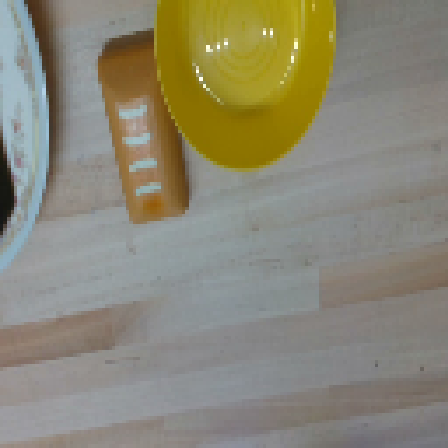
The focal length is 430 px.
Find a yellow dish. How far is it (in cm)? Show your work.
Location: (243, 82)
Edge pixels: (162, 85), (327, 85)
Apparent span = 327 - 162 = 165 px
True span ≈ 11.7 cm
Distance = focal length · true span / apparent span = 430 · 11.7 / 165 = 30.5 cm
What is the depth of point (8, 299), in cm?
40.1
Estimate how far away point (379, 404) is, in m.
0.43
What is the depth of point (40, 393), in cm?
43.4
